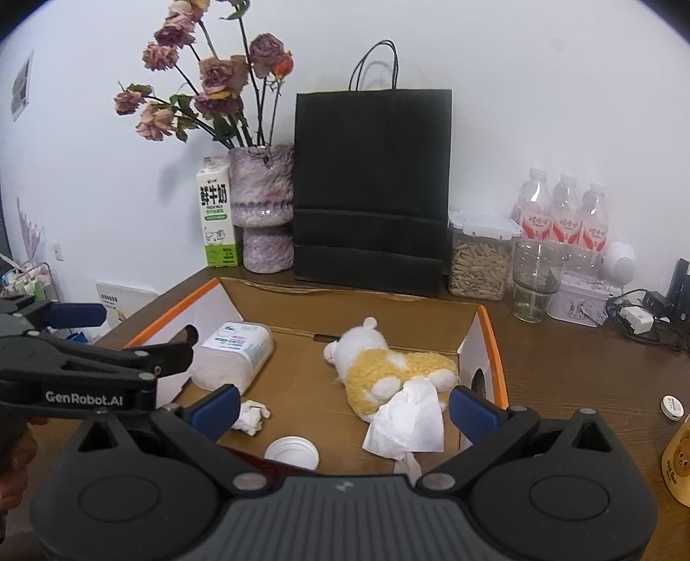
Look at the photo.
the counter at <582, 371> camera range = 32.5 cm
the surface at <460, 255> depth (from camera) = 47.3 cm
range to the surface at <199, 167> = 65.5 cm
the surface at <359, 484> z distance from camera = 5.5 cm
